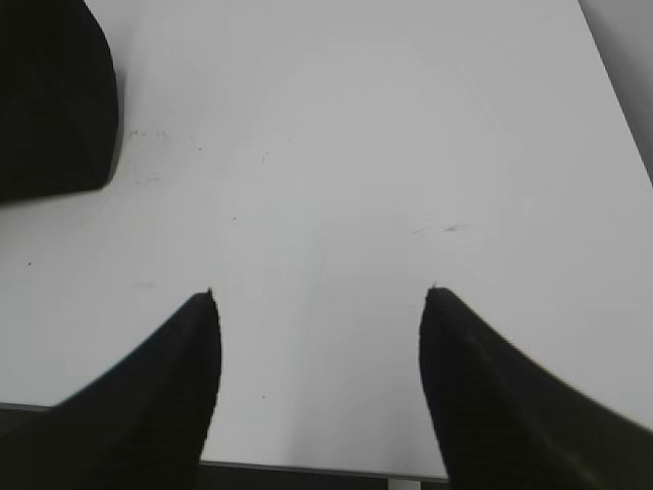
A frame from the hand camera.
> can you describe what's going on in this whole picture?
the camera is looking down at a white surface with a few dark scuffs and specks on it. a dark object with a rounded corner pokes in at the upper left, and two dark, blurry gripper fingers come up from the bottom. there's nothing between the fingers.
> Please tell me the depth of the point at (x=51, y=102) as seen from the camera.
Its depth is about 348 mm.
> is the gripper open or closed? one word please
open
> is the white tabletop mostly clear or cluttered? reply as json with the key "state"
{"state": "mostly clear"}
